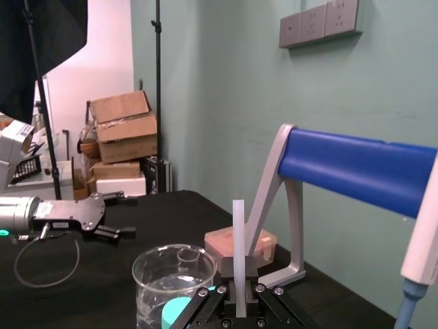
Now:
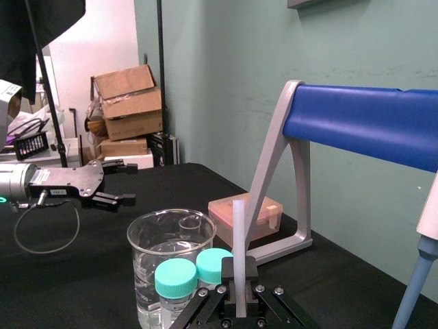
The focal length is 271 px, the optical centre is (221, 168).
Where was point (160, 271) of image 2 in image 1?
[165, 311]
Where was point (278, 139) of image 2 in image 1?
[274, 178]
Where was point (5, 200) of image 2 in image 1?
[7, 233]
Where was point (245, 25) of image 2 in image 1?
[239, 60]
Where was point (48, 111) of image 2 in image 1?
[43, 135]
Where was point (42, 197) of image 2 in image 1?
[45, 231]
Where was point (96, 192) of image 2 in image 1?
[98, 226]
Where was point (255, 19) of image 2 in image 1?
[249, 55]
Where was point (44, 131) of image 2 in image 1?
[37, 155]
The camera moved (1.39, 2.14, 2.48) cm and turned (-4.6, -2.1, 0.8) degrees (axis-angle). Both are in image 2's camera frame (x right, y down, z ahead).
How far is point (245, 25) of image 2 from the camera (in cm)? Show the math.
Same point in image 1: (239, 60)
Lens distortion: small
Corrected for the turn = (239, 60) rotated by (4.6, 2.1, -0.8) degrees = (248, 33)
Shift in y = 33 - 25 = 8 px, too small to triangulate
Estimated depth ≈ 104.2 cm
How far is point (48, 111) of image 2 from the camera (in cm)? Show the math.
Same point in image 1: (43, 135)
Lens distortion: small
Corrected for the turn = (43, 135) rotated by (4.6, 2.1, -0.8) degrees = (54, 116)
Shift in x = 54 - 48 = 6 px, too small to triangulate
Estimated depth ≈ 131.6 cm
